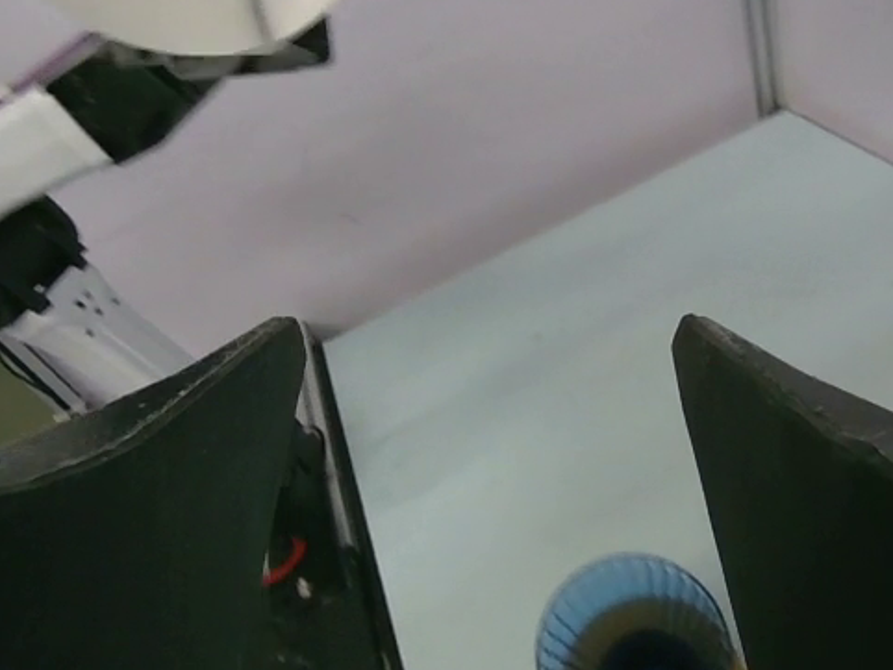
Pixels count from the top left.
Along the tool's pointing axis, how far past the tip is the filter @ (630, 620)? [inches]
0.4 in
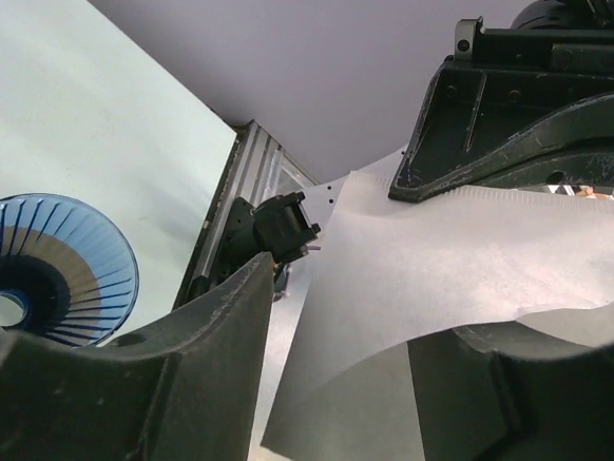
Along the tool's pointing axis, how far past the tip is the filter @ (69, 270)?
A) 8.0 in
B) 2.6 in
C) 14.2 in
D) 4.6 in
B
